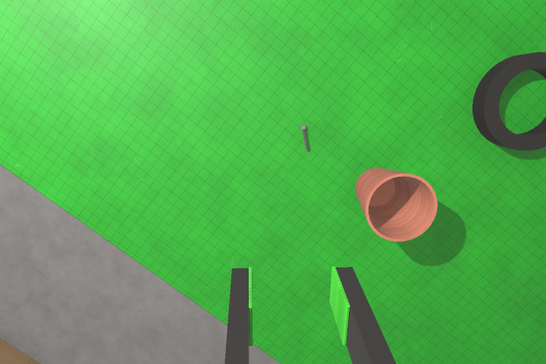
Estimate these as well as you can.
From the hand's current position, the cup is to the right.
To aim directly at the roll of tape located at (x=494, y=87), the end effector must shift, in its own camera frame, up.
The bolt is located 38.1 cm from the end effector's fingertips.
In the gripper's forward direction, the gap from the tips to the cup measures 34.6 cm.
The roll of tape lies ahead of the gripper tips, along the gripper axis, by 35.7 cm.
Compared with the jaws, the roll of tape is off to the right.
